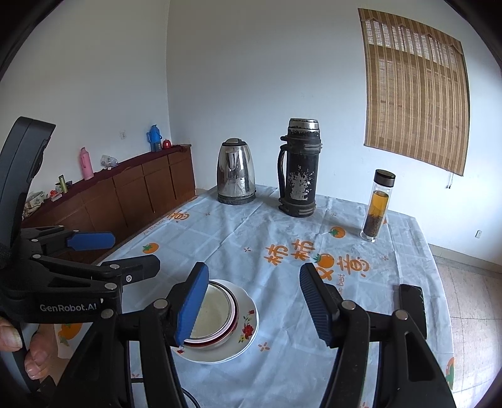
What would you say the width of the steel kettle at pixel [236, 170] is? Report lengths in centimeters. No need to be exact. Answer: approximately 15 centimeters
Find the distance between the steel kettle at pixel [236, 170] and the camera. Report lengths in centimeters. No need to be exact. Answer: approximately 71 centimeters
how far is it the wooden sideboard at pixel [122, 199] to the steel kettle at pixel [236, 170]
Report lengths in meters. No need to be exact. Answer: approximately 1.71 meters
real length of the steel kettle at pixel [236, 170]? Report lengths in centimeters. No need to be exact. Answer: approximately 26 centimeters
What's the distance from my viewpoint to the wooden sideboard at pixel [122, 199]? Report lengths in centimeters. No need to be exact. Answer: approximately 175 centimeters
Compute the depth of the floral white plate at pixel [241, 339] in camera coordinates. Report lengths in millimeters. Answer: approximately 267 millimeters
